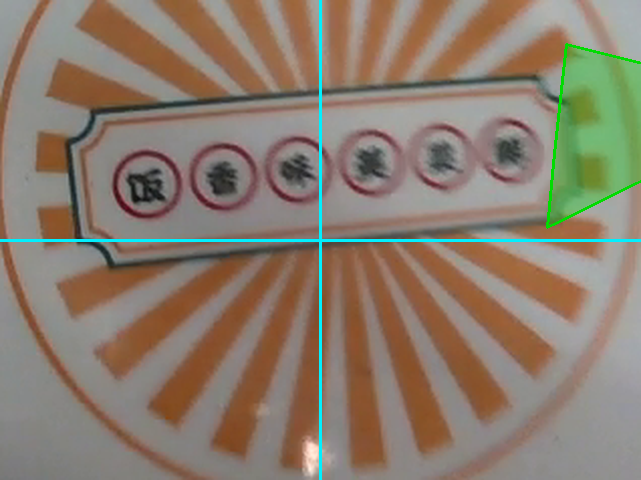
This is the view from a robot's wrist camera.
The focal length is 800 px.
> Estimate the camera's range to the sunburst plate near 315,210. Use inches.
~5.4 in
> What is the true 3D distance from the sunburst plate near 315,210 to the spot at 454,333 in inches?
~1.3 in
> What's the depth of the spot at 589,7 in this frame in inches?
~5.7 in
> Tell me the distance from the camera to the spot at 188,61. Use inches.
~5.3 in
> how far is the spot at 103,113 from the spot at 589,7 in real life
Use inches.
~3.4 in
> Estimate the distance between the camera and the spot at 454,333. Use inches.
~5.5 in
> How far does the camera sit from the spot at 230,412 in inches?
~5.2 in
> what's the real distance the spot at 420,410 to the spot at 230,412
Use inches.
~1.3 in
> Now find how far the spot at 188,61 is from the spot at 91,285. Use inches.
~1.6 in
